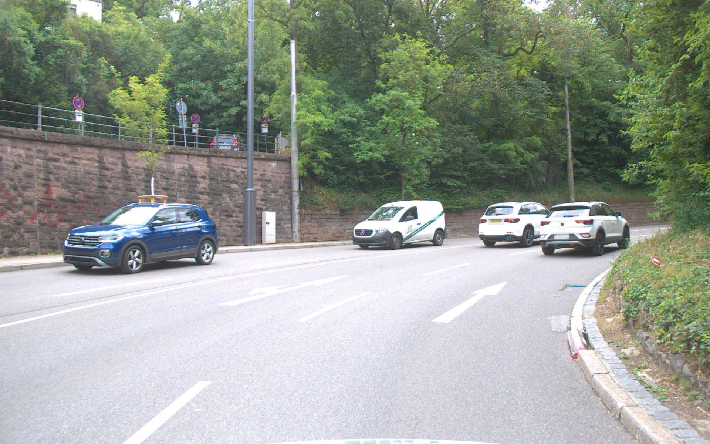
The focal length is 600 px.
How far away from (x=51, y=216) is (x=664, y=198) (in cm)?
1762

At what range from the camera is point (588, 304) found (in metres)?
9.55

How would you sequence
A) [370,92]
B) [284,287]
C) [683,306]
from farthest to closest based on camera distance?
[370,92] → [284,287] → [683,306]

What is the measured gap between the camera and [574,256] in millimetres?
17634

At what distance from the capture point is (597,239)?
1750 centimetres

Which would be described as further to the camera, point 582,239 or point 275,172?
point 275,172

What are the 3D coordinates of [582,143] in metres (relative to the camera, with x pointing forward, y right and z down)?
(42.98, 15.94, -5.18)

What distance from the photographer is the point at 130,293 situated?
10718 millimetres

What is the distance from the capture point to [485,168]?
1535 inches

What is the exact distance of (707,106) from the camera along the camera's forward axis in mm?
7621

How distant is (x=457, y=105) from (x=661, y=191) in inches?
1243

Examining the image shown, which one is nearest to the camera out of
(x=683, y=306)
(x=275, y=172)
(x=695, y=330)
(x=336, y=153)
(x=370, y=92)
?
(x=695, y=330)

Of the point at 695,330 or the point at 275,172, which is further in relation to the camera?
the point at 275,172

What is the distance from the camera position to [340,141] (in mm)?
32510

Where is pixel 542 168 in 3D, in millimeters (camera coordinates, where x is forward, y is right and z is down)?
(38345, 11659, -3076)

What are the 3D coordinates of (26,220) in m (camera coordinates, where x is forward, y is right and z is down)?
(18.42, -10.33, 0.07)

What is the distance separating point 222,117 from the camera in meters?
40.8

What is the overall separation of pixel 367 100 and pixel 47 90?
16.5 metres

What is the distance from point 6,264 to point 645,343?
47.4 ft

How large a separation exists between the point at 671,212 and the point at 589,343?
246 inches

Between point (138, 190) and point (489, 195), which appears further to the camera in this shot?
point (489, 195)

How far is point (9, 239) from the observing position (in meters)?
17.8

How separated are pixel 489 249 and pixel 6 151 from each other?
52.3ft
